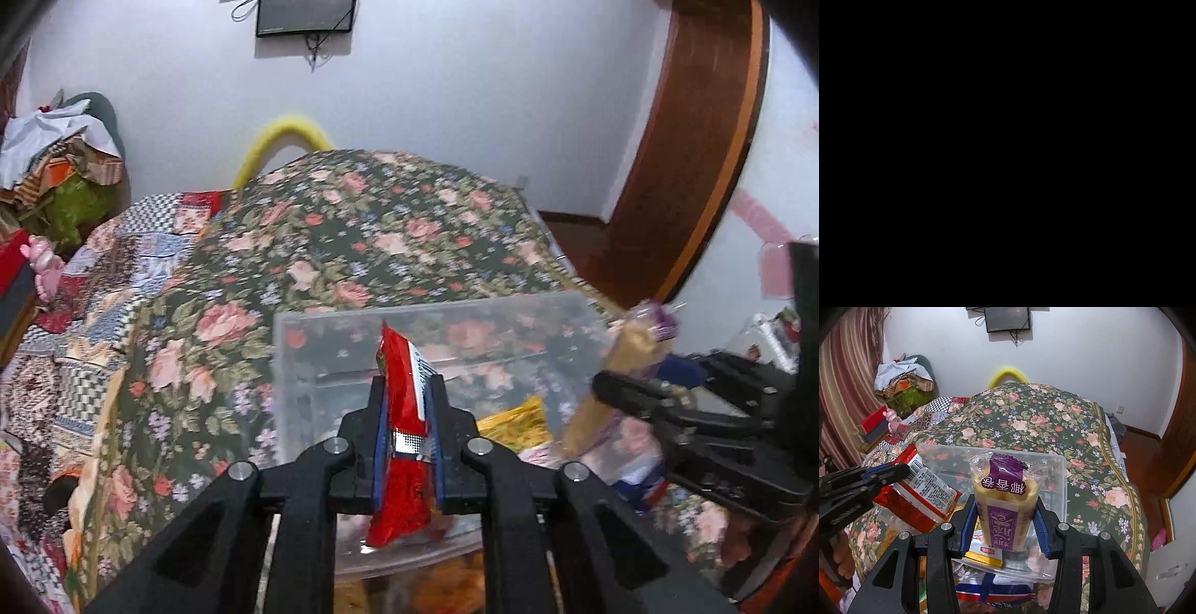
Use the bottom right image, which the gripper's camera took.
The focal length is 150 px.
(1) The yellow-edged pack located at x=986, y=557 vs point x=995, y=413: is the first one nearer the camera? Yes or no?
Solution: Yes
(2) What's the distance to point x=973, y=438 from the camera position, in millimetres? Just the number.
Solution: 418
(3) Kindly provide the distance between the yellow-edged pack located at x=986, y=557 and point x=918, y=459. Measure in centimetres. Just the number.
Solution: 15
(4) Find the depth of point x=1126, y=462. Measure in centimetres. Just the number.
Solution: 98
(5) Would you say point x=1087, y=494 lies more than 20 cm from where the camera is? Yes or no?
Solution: Yes
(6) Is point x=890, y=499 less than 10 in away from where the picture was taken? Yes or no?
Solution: Yes
